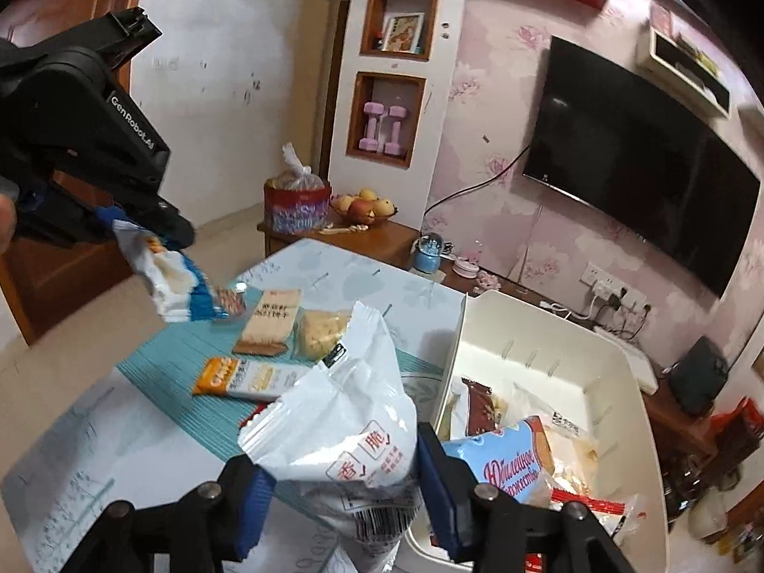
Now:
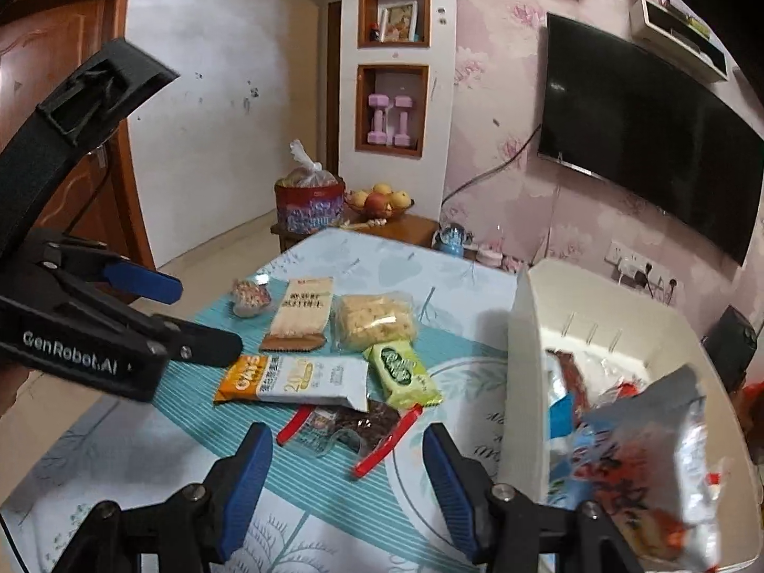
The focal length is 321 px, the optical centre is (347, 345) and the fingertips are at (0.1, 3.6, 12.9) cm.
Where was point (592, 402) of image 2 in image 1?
[499, 430]
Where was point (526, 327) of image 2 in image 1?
[454, 353]
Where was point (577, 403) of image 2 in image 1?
[478, 431]
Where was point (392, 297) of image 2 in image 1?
[347, 314]
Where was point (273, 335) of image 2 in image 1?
[244, 341]
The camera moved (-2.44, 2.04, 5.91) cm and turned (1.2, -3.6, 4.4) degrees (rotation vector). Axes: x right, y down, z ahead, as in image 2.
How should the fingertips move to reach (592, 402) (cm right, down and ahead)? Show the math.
Same point in image 1: (499, 430)
Lens distortion: too large to triangulate
Estimated depth ≈ 20.1 cm
Right of the camera ≈ 19.8 cm
Down from the camera ≈ 4.7 cm
Offset = (right, down, depth) - fingertips = (19.8, 4.7, 20.1) - (0.1, 3.6, 12.9) = (19.7, 1.1, 7.2) cm
Between the fingers? no
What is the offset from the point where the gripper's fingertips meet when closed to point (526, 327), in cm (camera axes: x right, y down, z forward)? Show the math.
Same point in image 1: (454, 353)
Lens distortion: too large to triangulate
Estimated depth ≈ 22.9 cm
Right of the camera ≈ 14.4 cm
Down from the camera ≈ -1.4 cm
Offset = (right, down, depth) - fingertips = (14.4, -1.4, 22.9) - (0.1, 3.6, 12.9) = (14.3, -5.0, 10.0) cm
Between the fingers? no
